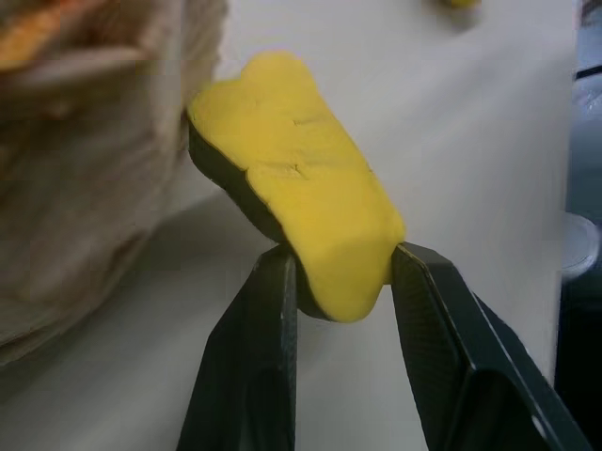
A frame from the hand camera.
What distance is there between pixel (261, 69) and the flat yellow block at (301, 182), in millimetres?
44 mm
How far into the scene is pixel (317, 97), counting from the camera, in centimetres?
12.2 cm
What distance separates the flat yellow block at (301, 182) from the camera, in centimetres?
10.4 cm
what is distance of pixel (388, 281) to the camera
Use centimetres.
10.0 cm
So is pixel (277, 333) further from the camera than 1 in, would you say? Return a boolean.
true
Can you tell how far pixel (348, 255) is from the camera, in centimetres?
9.7 cm
